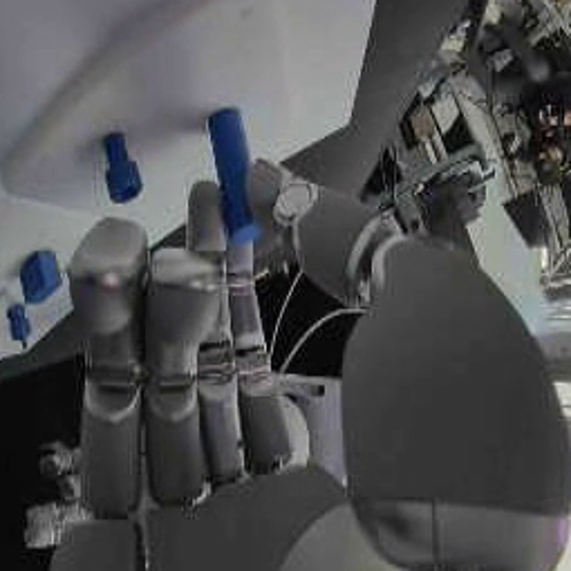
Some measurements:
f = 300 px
- depth of point x=160, y=236
- Close to 23.2 centimetres.
- So how far is point x=66, y=310 from the upright blue peg at pixel x=233, y=169?
- My estimate is 24.1 centimetres.
- Depth check: which is nearer the camera, point x=350, y=88 or the upright blue peg at pixel x=233, y=169?
- I'd say the upright blue peg at pixel x=233, y=169.
- Need to know the nearer one: point x=354, y=5 or point x=518, y=54.
- Going with point x=354, y=5.
- So how far away from us is point x=395, y=34 in this picture?
- Estimated at 14.3 centimetres.
